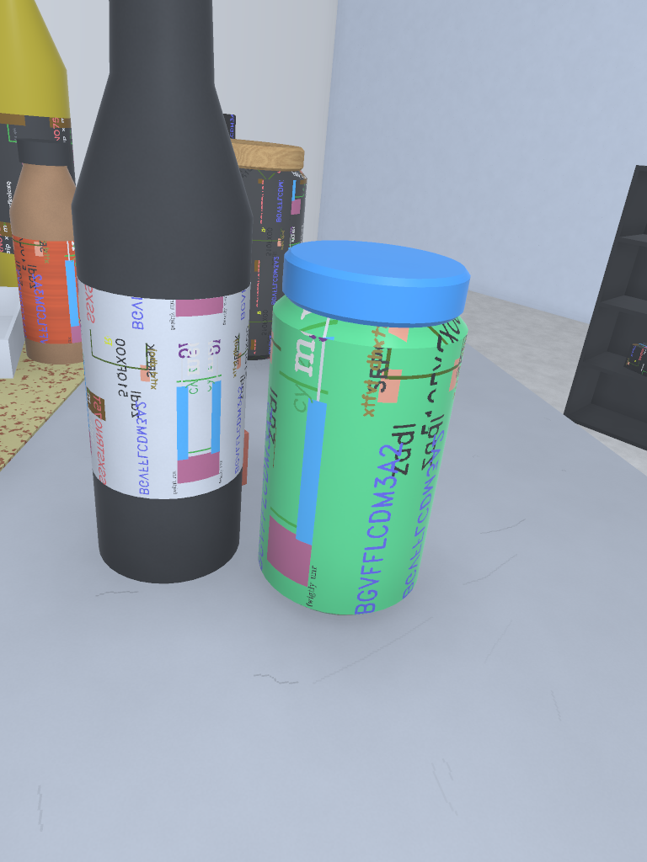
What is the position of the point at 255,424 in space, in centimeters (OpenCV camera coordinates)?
(-4.2, -0.4, 38.4)

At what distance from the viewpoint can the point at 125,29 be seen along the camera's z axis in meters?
0.18

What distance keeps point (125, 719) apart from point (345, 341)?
134 mm

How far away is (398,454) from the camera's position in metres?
0.21

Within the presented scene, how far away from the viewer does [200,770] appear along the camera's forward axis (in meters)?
0.18

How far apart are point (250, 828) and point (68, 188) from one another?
378 mm

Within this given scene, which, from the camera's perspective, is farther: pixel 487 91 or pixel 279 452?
pixel 487 91

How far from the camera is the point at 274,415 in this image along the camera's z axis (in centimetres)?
21.9

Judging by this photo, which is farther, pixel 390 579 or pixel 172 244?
pixel 390 579

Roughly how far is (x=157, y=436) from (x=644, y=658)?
199 mm

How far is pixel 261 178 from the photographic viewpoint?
1.375ft

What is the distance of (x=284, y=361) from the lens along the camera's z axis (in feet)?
0.67

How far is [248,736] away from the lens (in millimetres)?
192

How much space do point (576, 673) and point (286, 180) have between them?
0.35 meters

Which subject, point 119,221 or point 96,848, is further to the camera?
point 119,221

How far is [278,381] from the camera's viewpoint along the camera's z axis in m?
0.21

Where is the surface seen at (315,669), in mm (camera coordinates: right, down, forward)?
(-3, 83, 217)

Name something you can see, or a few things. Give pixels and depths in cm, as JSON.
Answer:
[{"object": "jar", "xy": [357, 419], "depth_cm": 19.8}]
